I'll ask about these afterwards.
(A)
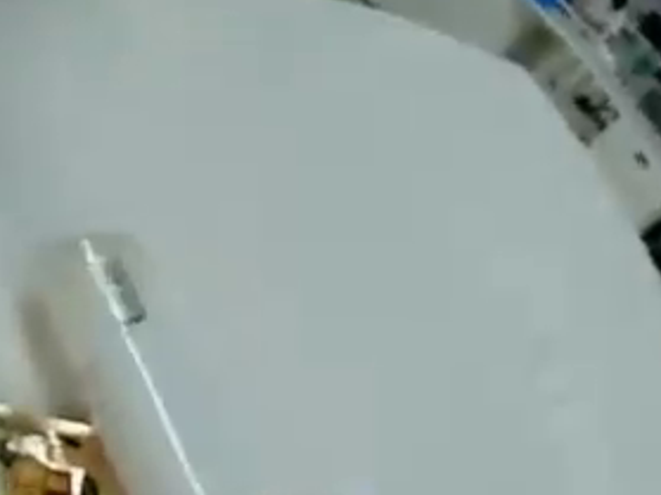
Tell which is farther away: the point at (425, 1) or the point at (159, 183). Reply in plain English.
The farther one is the point at (425, 1).
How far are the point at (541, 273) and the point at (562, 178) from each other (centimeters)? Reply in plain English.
Estimated: 26.3 cm.
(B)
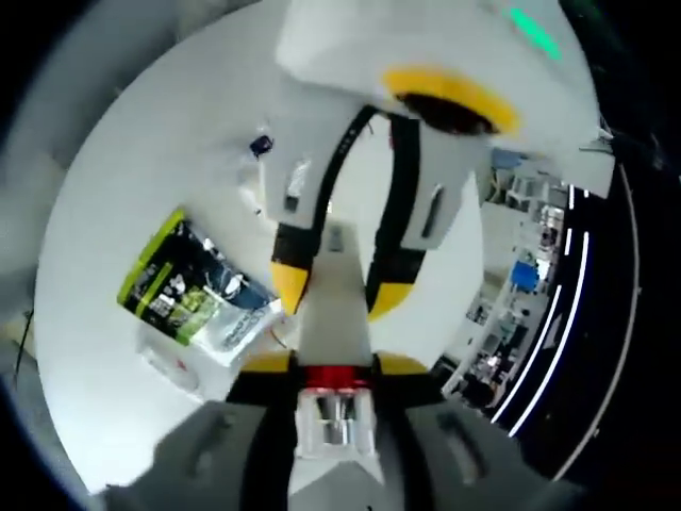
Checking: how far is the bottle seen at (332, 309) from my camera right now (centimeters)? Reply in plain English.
Estimated at 11.9 cm.
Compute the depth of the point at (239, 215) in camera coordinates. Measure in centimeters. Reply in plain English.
I'd estimate 19.7 cm.
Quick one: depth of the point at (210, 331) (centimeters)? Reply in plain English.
The point at (210, 331) sits about 20.7 cm away.
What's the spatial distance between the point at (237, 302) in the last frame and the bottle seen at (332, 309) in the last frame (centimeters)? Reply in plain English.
approx 14.7 cm
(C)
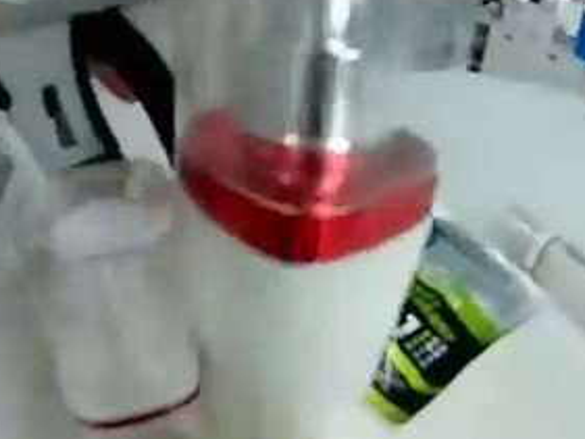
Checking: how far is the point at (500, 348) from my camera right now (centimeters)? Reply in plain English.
That's 20.5 cm.
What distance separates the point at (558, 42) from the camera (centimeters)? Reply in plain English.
The depth is 243.8 cm.
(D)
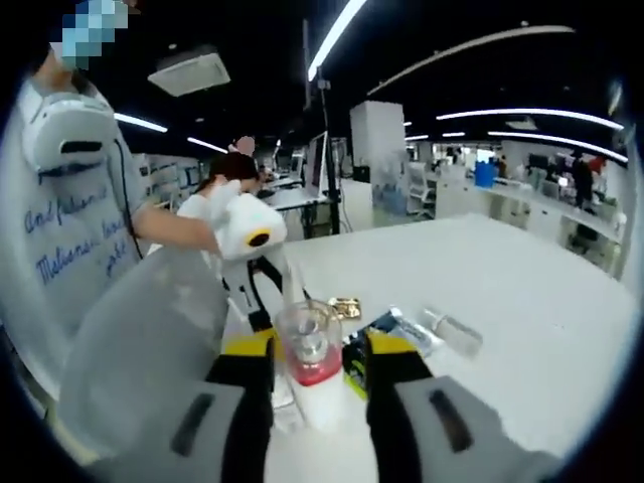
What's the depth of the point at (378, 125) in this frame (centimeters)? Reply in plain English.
It's roughly 390.1 cm from the lens.
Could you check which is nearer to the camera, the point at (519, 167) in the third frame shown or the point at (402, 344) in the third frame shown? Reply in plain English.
The point at (402, 344) in the third frame shown is nearer the lens.
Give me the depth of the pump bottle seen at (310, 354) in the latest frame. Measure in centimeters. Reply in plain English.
The camera is 11.7 cm from the pump bottle seen at (310, 354) in the latest frame.
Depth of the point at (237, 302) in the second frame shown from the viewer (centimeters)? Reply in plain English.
21.8 cm or so.
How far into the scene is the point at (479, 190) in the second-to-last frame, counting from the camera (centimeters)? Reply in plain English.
The camera is 35.9 cm from the point at (479, 190) in the second-to-last frame.
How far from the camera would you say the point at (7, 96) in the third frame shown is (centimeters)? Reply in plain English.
Maybe 12.6 cm.
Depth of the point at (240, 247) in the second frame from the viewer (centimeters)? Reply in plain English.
Close to 20.8 cm.
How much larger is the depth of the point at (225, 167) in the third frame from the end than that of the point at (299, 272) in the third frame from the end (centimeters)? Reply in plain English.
About 6.1 cm.
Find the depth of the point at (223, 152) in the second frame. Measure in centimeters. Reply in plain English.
The depth is 16.6 cm.
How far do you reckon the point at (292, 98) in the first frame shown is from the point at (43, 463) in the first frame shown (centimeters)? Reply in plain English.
I get 30.3 cm.
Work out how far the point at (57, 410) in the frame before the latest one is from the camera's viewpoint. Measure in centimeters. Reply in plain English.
The camera is 15.2 cm from the point at (57, 410) in the frame before the latest one.
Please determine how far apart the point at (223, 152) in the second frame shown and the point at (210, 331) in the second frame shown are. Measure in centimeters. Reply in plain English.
It's about 18.6 cm.
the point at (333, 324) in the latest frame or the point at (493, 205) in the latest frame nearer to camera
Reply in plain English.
Closer: the point at (333, 324) in the latest frame
